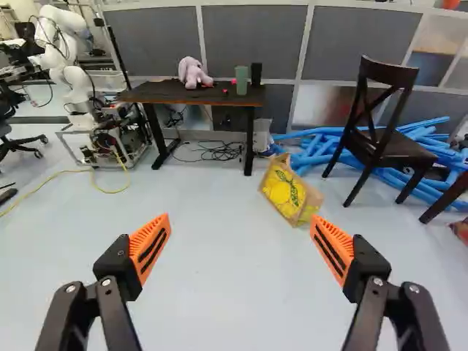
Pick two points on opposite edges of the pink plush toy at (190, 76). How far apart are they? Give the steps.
Actual size ≈ 20.1 cm
Edges: (182, 83), (202, 68)
Apparent size = √((202 − 182)² + (83 − 68)²) = 25 px
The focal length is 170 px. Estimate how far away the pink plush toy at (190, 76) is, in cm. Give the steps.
Depth = focal length × actual size / apparent size = 170 × 20.1 / 25 = 136.7 cm
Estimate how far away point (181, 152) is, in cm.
185.4
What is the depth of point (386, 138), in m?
0.943
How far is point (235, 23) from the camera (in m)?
1.328
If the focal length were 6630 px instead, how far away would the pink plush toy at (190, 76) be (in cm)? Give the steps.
Depth = focal length × actual size / apparent size = 6630 × 20.1 / 25 = 5330.5 cm
